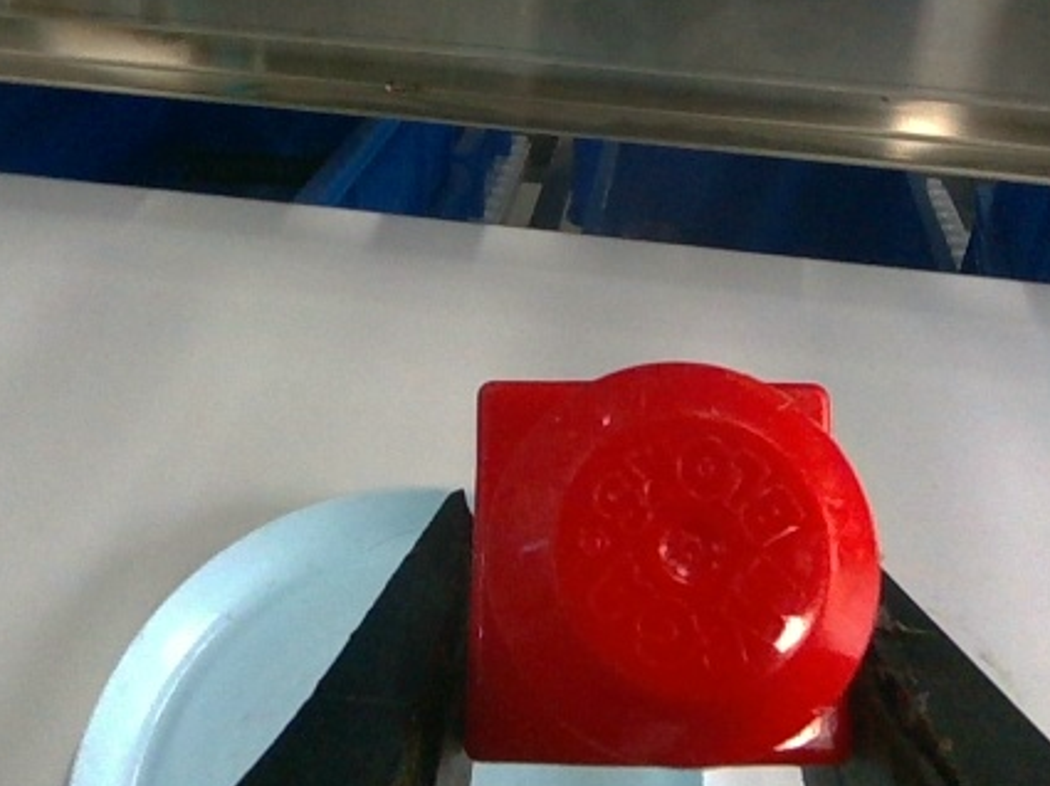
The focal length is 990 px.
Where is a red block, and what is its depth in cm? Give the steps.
Pixel: (680, 557)
Edges: (476, 559), (878, 570)
Size in the image = sqrt((878 - 476)^2 + (570 - 559)^2) = 402 px
Actual size ≈ 3.0 cm
Distance = focal length * actual size / size in the image = 990 * 3.0 / 402 = 7.4 cm
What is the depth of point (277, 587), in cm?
34.5
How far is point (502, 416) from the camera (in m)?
0.087
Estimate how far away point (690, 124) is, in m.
0.418
